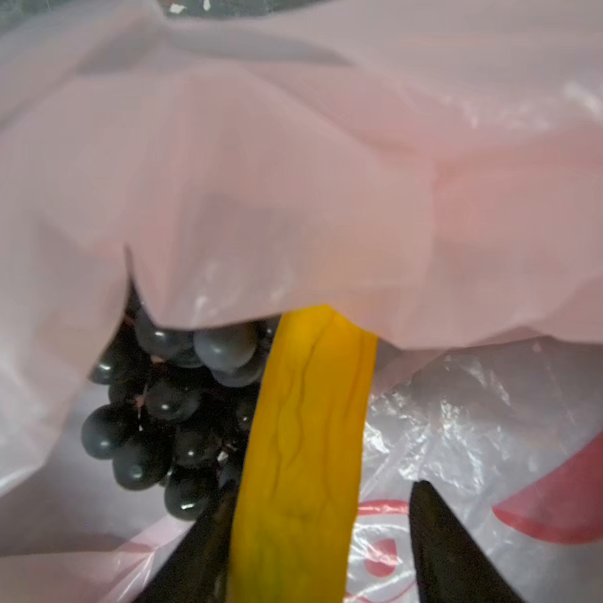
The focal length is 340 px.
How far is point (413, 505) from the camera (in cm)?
8.8
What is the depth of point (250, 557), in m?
0.072
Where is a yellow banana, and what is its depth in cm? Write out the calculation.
Pixel: (307, 417)
Endpoints: (247, 450), (360, 467)
Size in pixels = sqrt((360 - 247)^2 + (467 - 450)^2) = 114 px
Physical size ≈ 2.7 cm
Depth = focal length * physical size / size in pixels = 340 * 2.7 / 114 = 8.1 cm
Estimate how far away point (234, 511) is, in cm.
7.9
